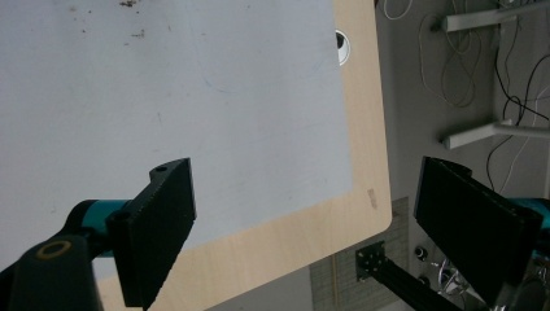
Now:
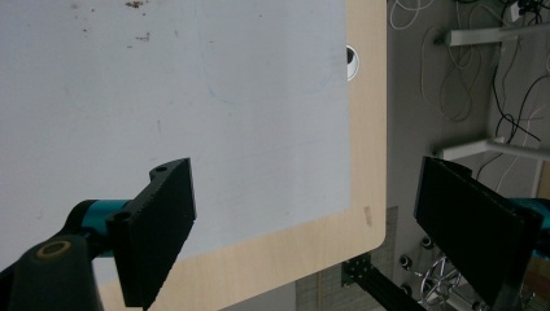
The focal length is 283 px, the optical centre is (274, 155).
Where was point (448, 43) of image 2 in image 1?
[445, 29]
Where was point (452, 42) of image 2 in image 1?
[448, 27]
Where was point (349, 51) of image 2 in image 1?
[339, 35]
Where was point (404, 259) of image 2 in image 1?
[419, 250]
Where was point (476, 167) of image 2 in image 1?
[486, 152]
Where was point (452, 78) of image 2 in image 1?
[452, 64]
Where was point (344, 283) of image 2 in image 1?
[359, 277]
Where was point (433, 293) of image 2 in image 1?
[452, 283]
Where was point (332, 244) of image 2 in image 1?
[339, 228]
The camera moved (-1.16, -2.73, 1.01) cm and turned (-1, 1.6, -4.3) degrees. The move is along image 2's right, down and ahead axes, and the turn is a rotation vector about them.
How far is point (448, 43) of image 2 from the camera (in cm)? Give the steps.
Match in image 1: (445, 29)
Lens distortion: small
Corrected for the turn = (445, 29) rotated by (1, -1.6, 4.3) degrees = (445, 38)
Shift in y = 38 - 43 = -5 px, too small to triangulate
Depth ≈ 129.7 cm
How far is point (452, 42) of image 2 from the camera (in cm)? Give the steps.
Match in image 1: (448, 27)
Lens distortion: small
Corrected for the turn = (448, 27) rotated by (1, -1.6, 4.3) degrees = (448, 36)
Shift in y = 36 - 42 = -6 px, too small to triangulate
Depth ≈ 128.7 cm
